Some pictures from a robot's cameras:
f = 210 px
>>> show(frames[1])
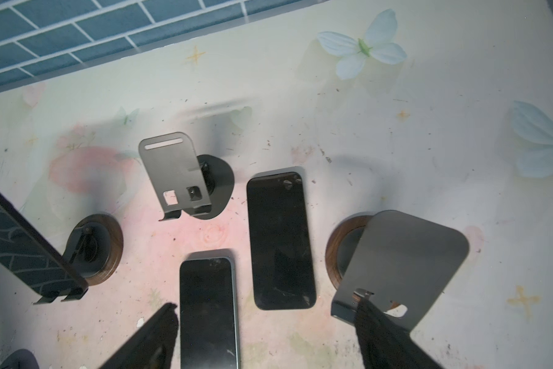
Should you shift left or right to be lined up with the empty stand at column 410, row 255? Right
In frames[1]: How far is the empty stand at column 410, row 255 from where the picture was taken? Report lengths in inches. 6in
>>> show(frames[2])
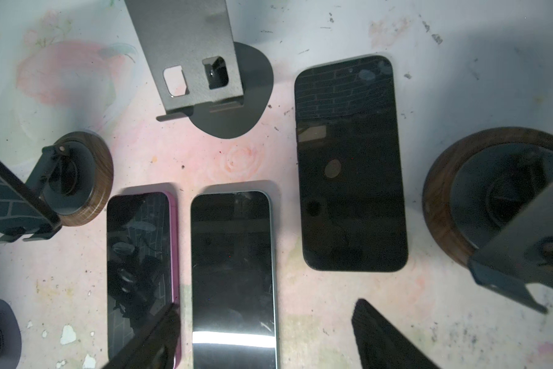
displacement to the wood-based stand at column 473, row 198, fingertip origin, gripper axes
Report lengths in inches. 5in to the right, 1in up, 2in forward
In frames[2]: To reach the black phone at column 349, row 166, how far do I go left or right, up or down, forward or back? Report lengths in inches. 3in to the right, 1in up, 3in forward
